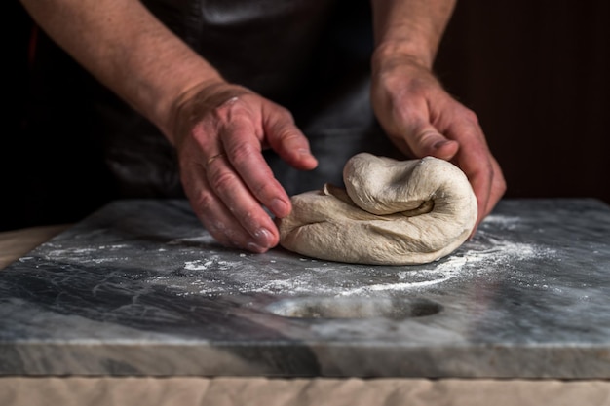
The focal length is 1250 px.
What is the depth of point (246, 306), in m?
1.124
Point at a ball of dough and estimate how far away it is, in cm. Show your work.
Location: (383, 213)
Endpoints: (280, 229), (475, 200)
Size in pixels = sqrt((475 - 280)**2 + (229 - 200)**2) = 197 px
Physical size ~ 20.0 cm
Distance = focal length * physical size / size in pixels = 1250 * 20.0 / 197 = 126.9 cm
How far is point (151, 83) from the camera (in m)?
1.452
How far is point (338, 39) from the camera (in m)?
1.757
